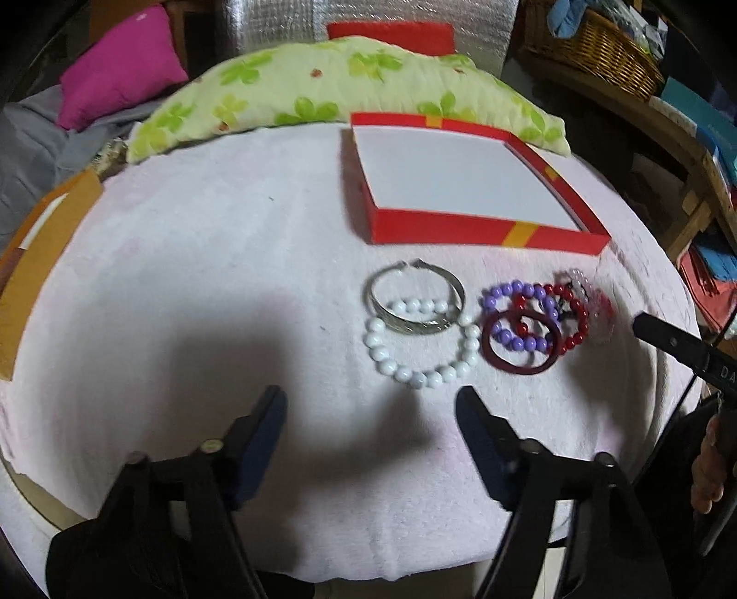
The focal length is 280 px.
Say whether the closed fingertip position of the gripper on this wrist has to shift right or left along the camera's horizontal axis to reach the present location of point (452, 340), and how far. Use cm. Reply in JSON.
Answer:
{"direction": "right", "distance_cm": 5.3}

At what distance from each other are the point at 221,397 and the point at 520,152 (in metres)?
0.484

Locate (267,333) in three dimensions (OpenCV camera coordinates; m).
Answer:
(-0.062, 0.010, 0.166)

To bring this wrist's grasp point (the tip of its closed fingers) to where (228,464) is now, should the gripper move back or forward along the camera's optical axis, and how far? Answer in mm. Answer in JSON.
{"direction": "back", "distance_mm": 64}

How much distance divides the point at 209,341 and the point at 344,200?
0.555ft

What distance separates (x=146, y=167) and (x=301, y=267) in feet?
1.322

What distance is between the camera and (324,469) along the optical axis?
0.129 m

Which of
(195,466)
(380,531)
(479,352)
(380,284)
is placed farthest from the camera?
(380,284)

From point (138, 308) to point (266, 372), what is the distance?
0.126 m

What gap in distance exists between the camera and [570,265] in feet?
0.715

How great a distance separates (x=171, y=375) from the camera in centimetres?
14.4

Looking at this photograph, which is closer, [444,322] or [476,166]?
[444,322]

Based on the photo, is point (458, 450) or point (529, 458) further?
point (458, 450)

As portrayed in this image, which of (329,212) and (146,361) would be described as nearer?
(146,361)

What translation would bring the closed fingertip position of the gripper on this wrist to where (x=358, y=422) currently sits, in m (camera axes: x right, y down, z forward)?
(-0.005, 0.022, 0.013)

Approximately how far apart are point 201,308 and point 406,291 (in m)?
0.142

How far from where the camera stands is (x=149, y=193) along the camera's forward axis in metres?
0.256

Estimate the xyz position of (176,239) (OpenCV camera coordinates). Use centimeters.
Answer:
(-17.4, -6.9, 20.6)

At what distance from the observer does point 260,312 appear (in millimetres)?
173

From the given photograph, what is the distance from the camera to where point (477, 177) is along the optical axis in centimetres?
27.8

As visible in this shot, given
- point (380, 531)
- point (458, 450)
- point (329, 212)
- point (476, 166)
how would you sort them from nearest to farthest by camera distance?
point (380, 531) < point (458, 450) < point (329, 212) < point (476, 166)

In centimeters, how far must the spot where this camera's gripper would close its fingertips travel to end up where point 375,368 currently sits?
3.0

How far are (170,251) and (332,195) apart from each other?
0.160 m

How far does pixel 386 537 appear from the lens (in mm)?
111

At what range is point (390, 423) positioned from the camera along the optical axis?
0.473ft

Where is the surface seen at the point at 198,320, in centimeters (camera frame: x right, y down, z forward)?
(-11.4, 0.3, 16.6)

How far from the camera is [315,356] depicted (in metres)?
0.161
